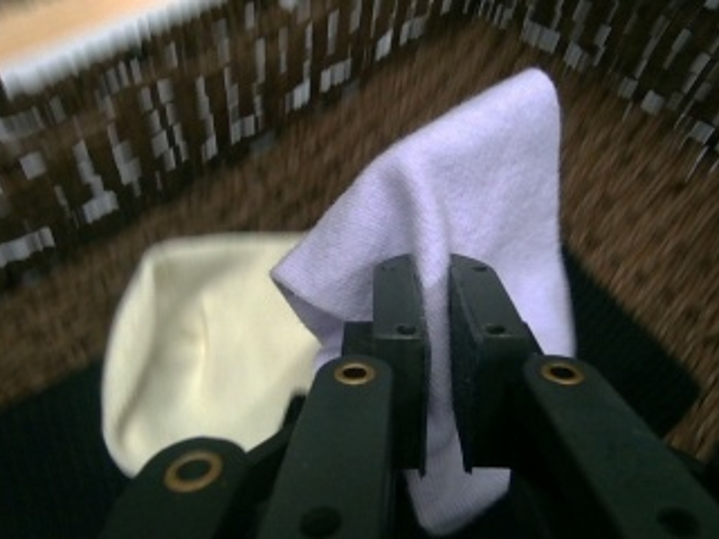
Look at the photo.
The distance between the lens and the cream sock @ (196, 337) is 5.9 inches.
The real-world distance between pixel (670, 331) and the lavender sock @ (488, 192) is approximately 4.5 inches.
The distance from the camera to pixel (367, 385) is 2.6 inches.
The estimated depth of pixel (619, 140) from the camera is 8.8 inches.
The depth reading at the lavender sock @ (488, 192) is 4.4 inches.
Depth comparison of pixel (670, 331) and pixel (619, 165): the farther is pixel (619, 165).
